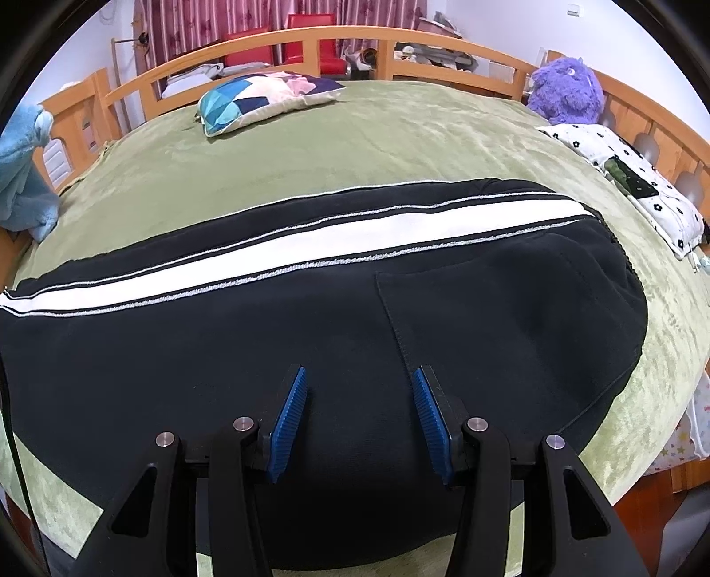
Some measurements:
(1) Distance of the patterned pillow at (266, 100) relative to the spot at pixel (307, 494)?
Options: 65.1 cm | 18.1 cm | 123.7 cm | 34.3 cm
Solution: 65.1 cm
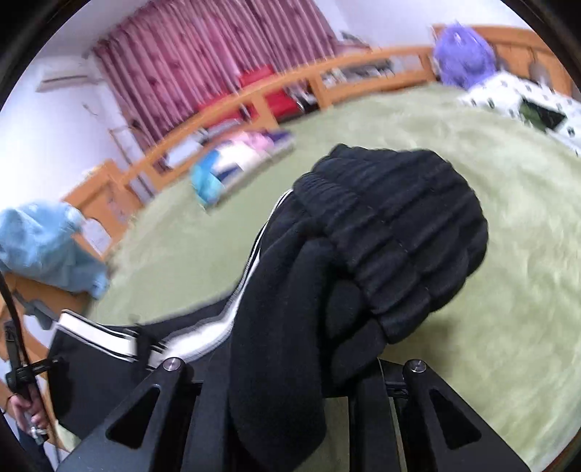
(2) Distance of the ribbed elastic waistband at (399, 236) relative to the spot at pixel (310, 104)?
Options: 348.8 cm | 186.5 cm
Solution: 186.5 cm
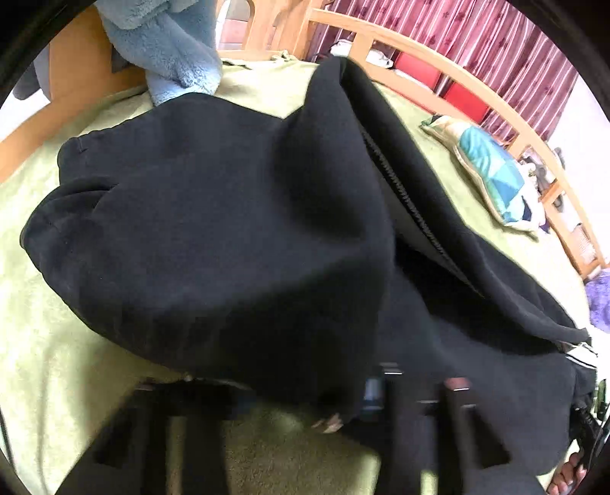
(3) Distance of the patchwork pillow at (492, 175) relative to the spot at pixel (410, 87)?
Options: 32.4 cm | 21.3 cm | 49.4 cm | 14.0 cm
Solution: 49.4 cm
